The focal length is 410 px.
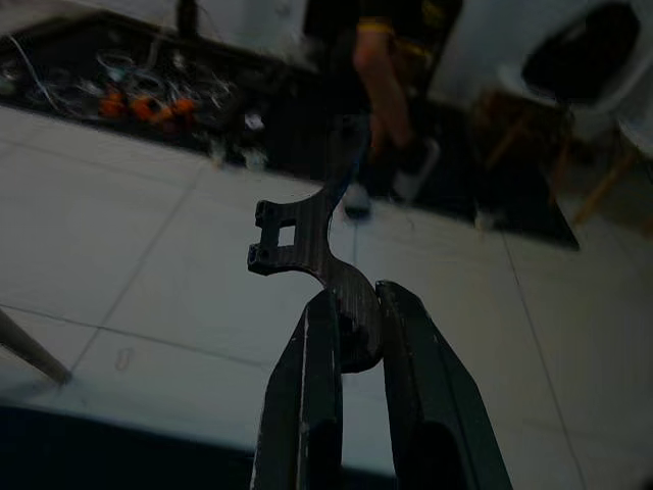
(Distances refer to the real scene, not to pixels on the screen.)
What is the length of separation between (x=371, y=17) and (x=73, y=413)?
1.110 m

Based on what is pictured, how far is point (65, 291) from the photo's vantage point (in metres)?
0.936

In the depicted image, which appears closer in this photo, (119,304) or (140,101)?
(119,304)

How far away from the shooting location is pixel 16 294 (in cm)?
90.9

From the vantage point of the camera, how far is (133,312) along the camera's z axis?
36.79 inches

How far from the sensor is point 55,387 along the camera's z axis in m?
0.806

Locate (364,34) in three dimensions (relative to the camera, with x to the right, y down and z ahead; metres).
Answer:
(0.095, -0.541, 1.097)

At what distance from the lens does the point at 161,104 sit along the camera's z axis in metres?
1.498

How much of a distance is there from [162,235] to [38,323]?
34.0cm

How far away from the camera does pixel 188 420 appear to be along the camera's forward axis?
0.811m

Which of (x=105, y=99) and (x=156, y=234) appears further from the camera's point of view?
(x=105, y=99)

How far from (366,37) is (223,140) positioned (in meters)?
0.536

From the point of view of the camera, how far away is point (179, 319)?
94.6cm

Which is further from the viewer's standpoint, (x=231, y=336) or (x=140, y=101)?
(x=140, y=101)

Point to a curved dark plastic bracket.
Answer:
(306, 229)

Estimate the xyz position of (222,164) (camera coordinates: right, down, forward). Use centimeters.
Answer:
(-34.3, -25.1, 137.4)

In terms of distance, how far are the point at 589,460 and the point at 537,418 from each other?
4.62 inches

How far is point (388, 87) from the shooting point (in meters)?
1.161
